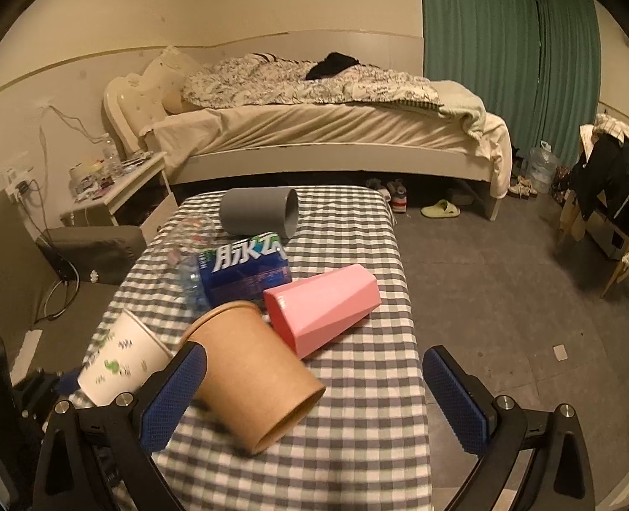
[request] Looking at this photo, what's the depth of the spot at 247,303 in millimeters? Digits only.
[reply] 194
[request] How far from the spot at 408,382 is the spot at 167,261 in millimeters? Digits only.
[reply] 350
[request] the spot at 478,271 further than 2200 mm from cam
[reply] no
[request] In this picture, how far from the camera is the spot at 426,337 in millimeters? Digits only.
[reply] 795
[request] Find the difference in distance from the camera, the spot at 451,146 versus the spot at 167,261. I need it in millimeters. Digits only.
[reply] 721
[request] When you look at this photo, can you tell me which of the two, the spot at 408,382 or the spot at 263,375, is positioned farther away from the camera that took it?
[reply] spot at 408,382
